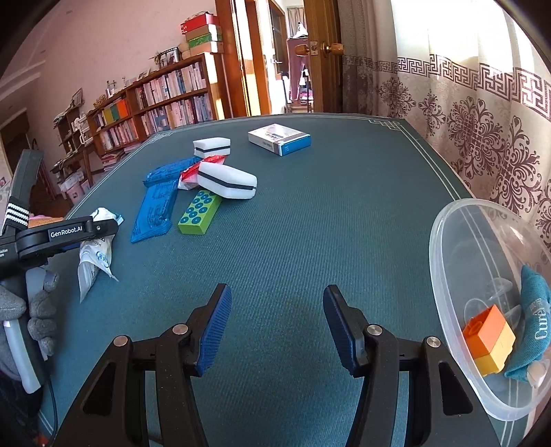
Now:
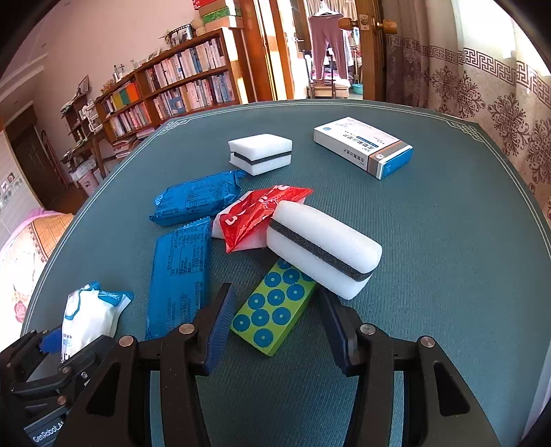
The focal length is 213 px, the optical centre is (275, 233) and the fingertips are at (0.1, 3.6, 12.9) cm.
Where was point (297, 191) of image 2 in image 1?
[218, 157]
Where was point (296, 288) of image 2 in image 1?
[208, 199]
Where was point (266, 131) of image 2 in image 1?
[218, 136]
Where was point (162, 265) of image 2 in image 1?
[148, 196]
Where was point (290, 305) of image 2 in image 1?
[206, 205]
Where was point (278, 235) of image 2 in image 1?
[200, 177]
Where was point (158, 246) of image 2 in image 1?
[147, 190]
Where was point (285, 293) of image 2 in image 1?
[203, 202]
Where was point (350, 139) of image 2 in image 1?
[267, 135]
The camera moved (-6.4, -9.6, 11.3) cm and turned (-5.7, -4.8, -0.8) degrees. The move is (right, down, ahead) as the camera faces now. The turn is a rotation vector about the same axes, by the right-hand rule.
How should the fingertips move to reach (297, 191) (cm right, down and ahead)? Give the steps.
Same point in image 1: (218, 157)
Lens distortion: too large to triangulate
Depth ≈ 13.5 cm
Right of the camera = (x - centre x) · depth / focal length = (297 - 275) · 13.5 / 213 = 1.4 cm
Down from the camera = (y - centre y) · depth / focal length = (191 - 233) · 13.5 / 213 = -2.7 cm
From the fingertips = (right, down, depth) - fingertips = (1.4, -2.7, 13.5) - (0.1, 3.6, 12.9) = (1.3, -6.3, 0.6) cm
Between the fingers? no
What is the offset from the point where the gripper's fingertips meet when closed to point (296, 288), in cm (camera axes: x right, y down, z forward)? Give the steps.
Same point in image 1: (208, 199)
Lens distortion: small
Without the rotation = (208, 199) rotated by (5.7, 4.8, 0.8) degrees = (227, 177)
Shift in y = 177 - 288 = -111 px
Pixels from centre = 177 - 233 = -56 px
Depth = (focal length · move down - pixels from centre · move ahead) / shift = (213 · (-9.6) - (-56) · 11.3) / (-111) = (-2044.8 - (-632.8)) / (-111) = -1412 / (-111) = 12.7 cm
Right of the camera = (x - centre x) · depth / focal length = (296 - 275) · 12.7 / 213 = 1.3 cm
Down from the camera = (y - centre y) · depth / focal length = (288 - 233) · 12.7 / 213 = 3.3 cm
From the fingertips = (right, down, depth) - fingertips = (1.3, 3.3, 12.7) - (0.1, 3.6, 12.9) = (1.2, -0.3, -0.2) cm
Between the fingers? yes
